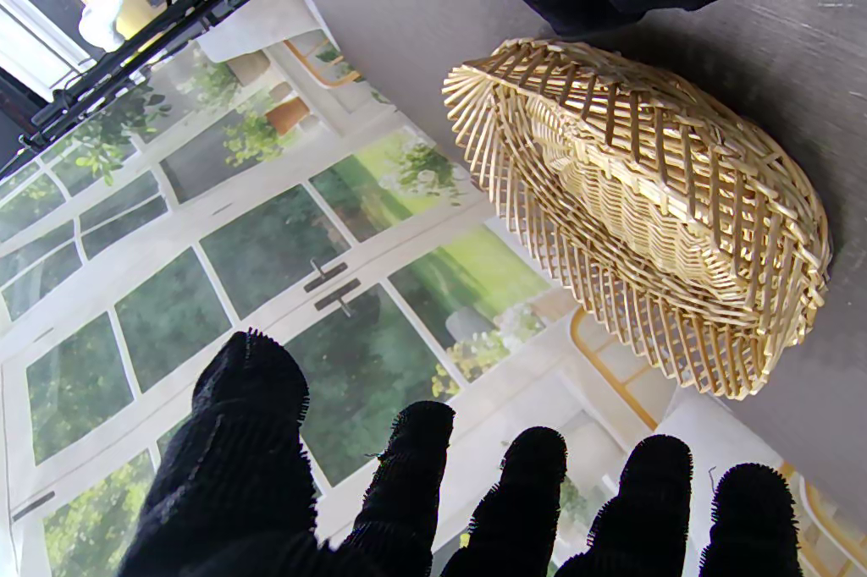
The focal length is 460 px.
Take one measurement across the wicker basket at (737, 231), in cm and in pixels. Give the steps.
True span ≈ 23.7 cm
Edge pixels: (488, 58), (804, 334)
Span in the image = √((804 - 488)² + (334 - 58)²) = 420 px
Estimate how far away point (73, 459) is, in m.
0.654
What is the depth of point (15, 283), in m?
0.850
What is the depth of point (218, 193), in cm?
84.3
